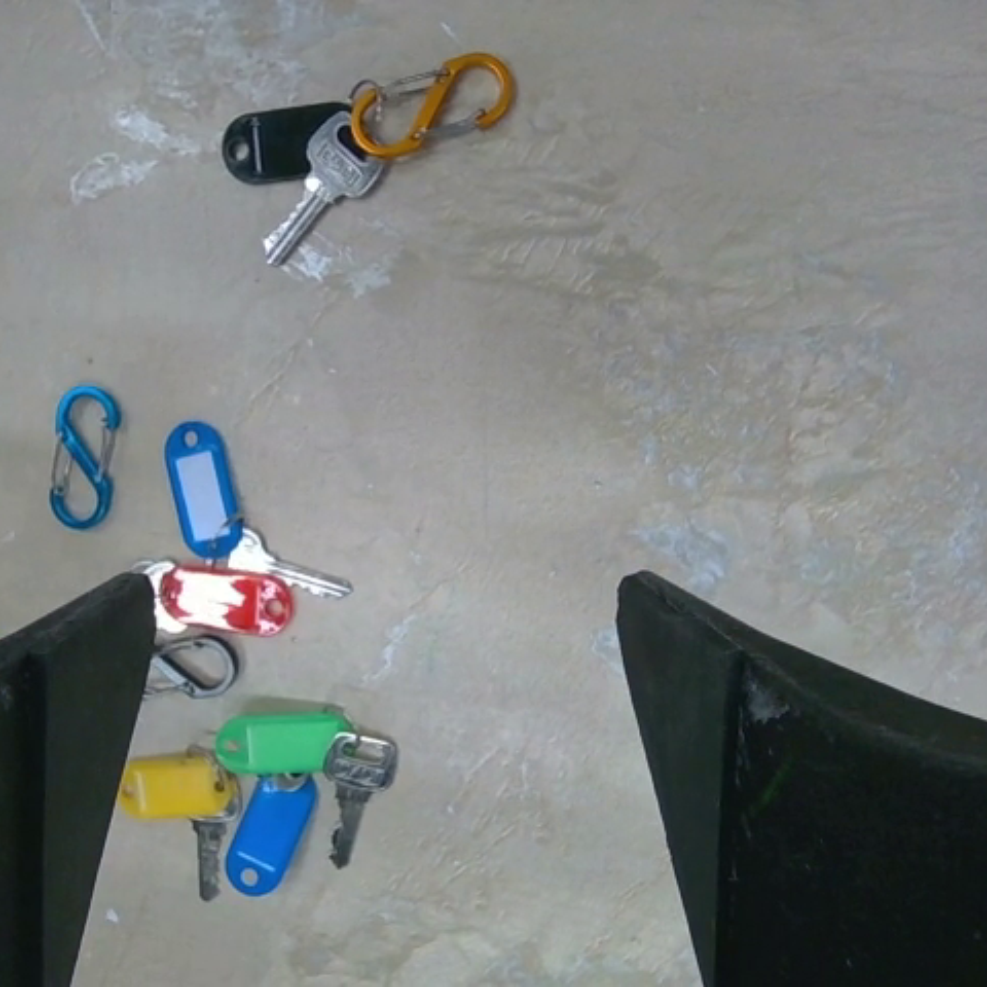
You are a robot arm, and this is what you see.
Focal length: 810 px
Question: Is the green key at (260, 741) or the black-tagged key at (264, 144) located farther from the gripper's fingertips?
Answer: the black-tagged key

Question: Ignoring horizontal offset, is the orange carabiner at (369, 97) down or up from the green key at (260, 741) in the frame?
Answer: up

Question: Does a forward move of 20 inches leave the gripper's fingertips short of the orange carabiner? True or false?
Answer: false

